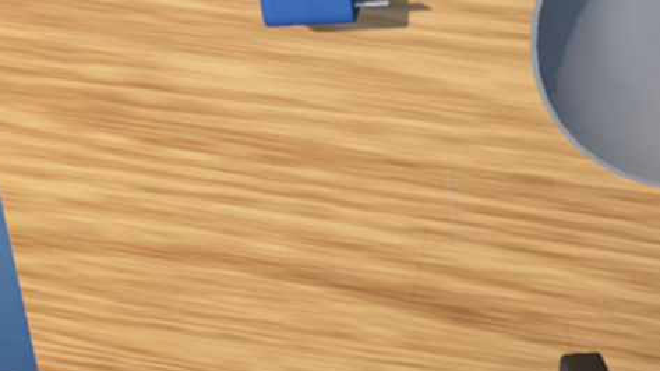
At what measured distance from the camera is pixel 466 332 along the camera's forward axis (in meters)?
0.532

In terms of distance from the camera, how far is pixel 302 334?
55.8cm

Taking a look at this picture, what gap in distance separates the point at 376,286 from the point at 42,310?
26.5 cm

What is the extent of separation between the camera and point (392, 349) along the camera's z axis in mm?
552

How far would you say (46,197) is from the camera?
0.521 metres

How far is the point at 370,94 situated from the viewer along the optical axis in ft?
1.440

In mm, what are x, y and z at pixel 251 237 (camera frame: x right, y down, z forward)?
(-53, 36, 513)

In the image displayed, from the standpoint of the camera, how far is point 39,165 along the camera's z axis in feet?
1.661

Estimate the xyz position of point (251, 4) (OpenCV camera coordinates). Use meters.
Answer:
(-0.043, -0.100, 0.419)

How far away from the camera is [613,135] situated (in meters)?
0.405

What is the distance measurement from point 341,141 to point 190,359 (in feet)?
0.788

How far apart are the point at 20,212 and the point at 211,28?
0.212 meters

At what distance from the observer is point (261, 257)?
1.712 ft

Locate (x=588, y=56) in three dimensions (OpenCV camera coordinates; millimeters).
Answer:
(135, -68, 394)

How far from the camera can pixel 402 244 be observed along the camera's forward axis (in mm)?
497
